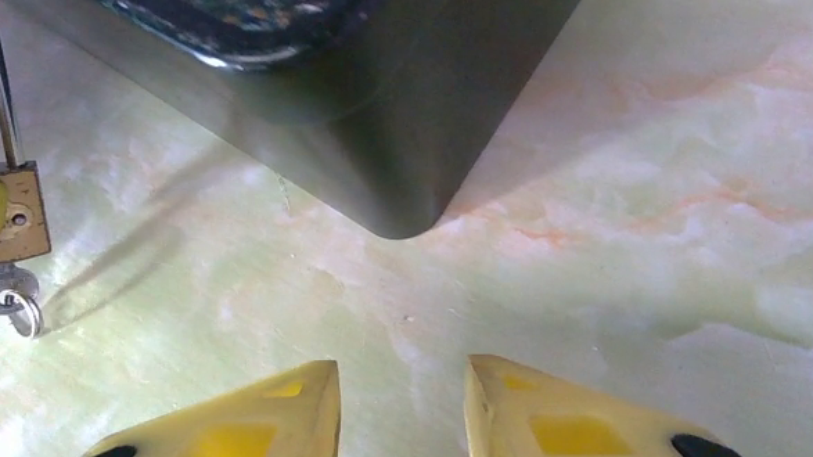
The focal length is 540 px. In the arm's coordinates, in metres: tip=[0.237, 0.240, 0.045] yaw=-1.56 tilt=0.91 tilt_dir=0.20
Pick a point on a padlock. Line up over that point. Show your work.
Padlock: pixel (22, 237)
Going straight down, the gripper lands at: (437, 395)
Gap right in the picture ≈ -0.108 m
Gap up in the picture ≈ 0.042 m
Picture right, in the arm's axes = (cos(yaw), sin(yaw)) = (cos(-1.56), sin(-1.56)) = (0.011, -1.000)
Picture up, in the arm's axes = (-sin(yaw), cos(yaw)) = (1.000, 0.011)
Move = gap right × picture right + gap up × picture up = -0.108 × (0.011, -1.000) + 0.042 × (1.000, 0.011) = (0.041, 0.108) m
Goal = tip + move = (0.237, 0.240) + (0.041, 0.108) = (0.278, 0.348) m
Distance to move = √(0.041² + 0.108²) = 0.116 m
Lined up to begin with (within 0.02 m)? 0.116 ≥ 0.02, so no
